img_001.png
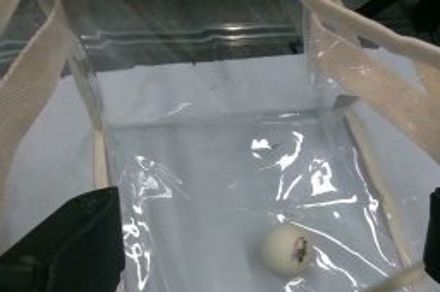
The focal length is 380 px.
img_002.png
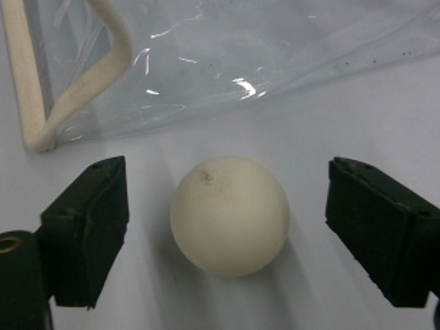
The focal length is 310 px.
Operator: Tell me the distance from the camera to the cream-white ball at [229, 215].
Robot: Around 8.8 cm.
